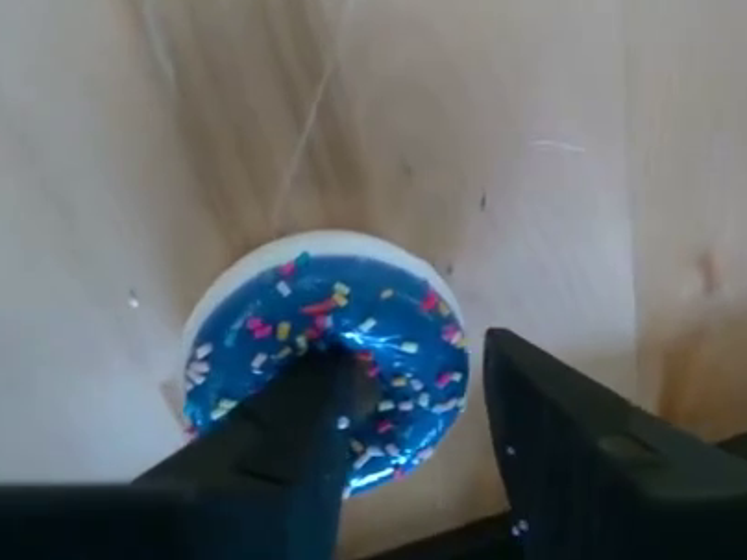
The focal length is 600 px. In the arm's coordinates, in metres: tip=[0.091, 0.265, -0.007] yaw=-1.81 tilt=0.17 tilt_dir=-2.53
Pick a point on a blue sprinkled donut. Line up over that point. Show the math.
Blue sprinkled donut: pixel (394, 324)
Where the gripper would land: (419, 321)
Gap right in the picture ≈ -0.007 m
Gap up in the picture ≈ 0.008 m
Picture right, in the arm's axes = (cos(yaw), sin(yaw)) = (cos(-1.81), sin(-1.81)) = (-0.237, -0.972)
Picture up, in the arm's axes = (-sin(yaw), cos(yaw)) = (0.972, -0.237)
Move = gap right · picture right + gap up · picture up = -0.007 · (-0.237, -0.972) + 0.008 · (0.972, -0.237) = (0.009, 0.005) m
Target = tip + move = (0.091, 0.265) + (0.009, 0.005) = (0.100, 0.270) m
Distance to move = √(0.009² + 0.005²) = 0.010 m
Lined up to begin with (within 0.02 m)? 0.010 < 0.02, so yes
